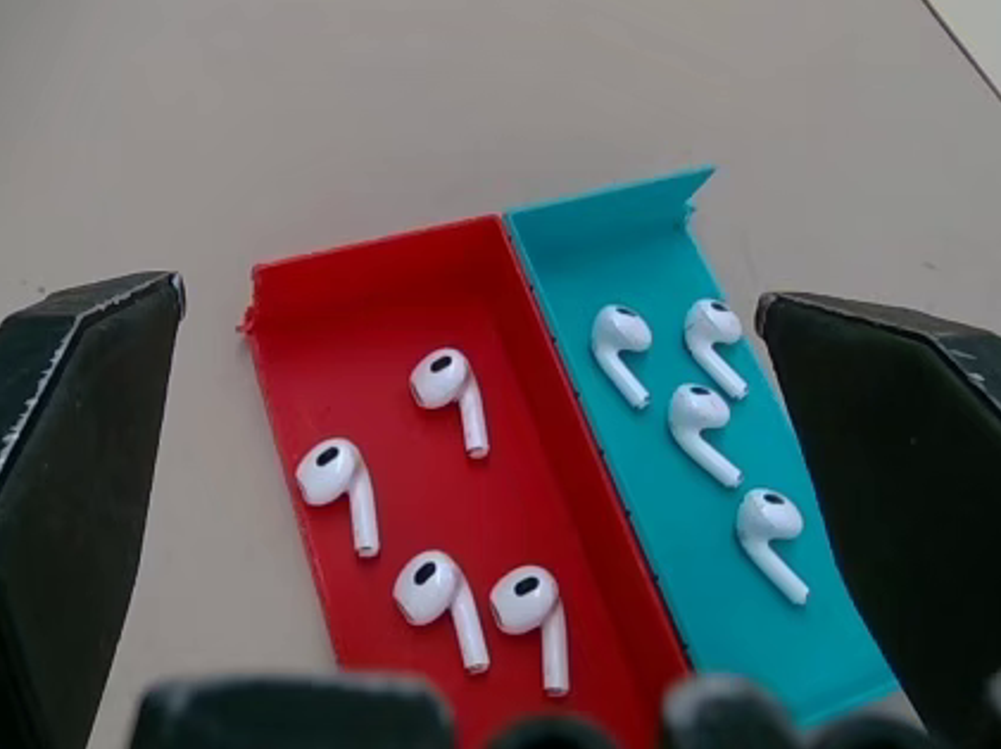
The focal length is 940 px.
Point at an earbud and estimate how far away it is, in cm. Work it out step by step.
Pixel: (429, 588)
Opposite edges: (405, 566), (486, 647)
Size in the image = √((486 − 405)² + (647 − 566)²) = 115 px
Actual size ≈ 2.7 cm
Distance from the camera = focal length × actual size ÷ size in the image = 940 × 2.7 ÷ 115 = 22.1 cm
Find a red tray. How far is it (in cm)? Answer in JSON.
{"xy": [343, 319], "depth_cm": 26.9}
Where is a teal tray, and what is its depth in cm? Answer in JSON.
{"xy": [619, 243], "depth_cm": 29.3}
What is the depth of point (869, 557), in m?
0.084
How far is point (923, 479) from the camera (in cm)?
7.5
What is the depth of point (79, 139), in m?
0.294
